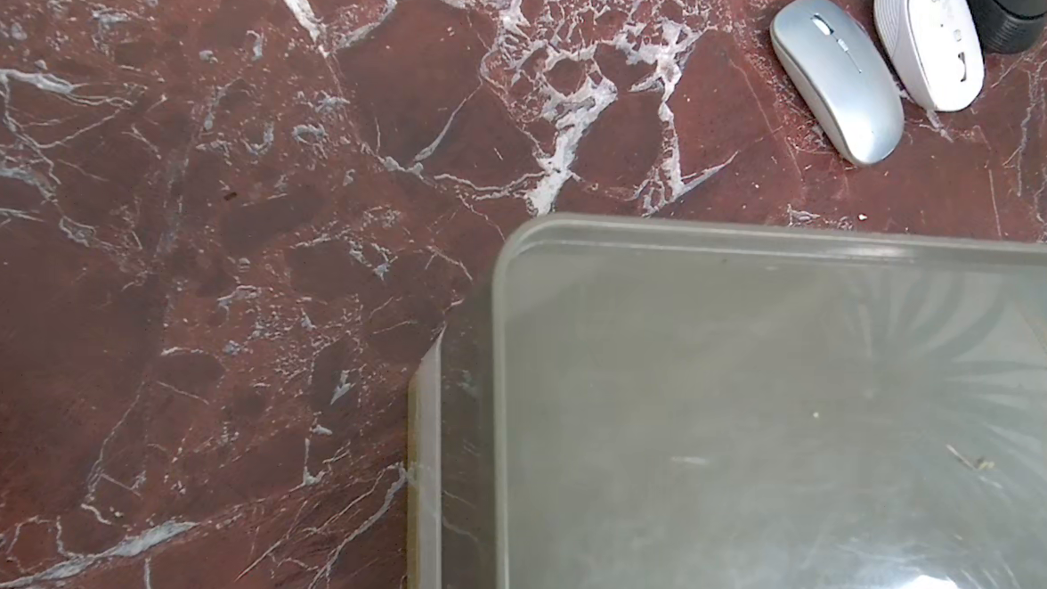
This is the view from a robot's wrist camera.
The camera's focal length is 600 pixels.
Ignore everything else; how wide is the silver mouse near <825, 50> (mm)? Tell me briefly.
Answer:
Probably around 57 mm.
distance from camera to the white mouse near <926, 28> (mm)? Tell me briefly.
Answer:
I'd say 394 mm.
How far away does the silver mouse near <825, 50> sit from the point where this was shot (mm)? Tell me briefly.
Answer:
About 378 mm.
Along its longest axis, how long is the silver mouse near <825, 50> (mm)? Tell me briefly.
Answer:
Around 111 mm, longest side.
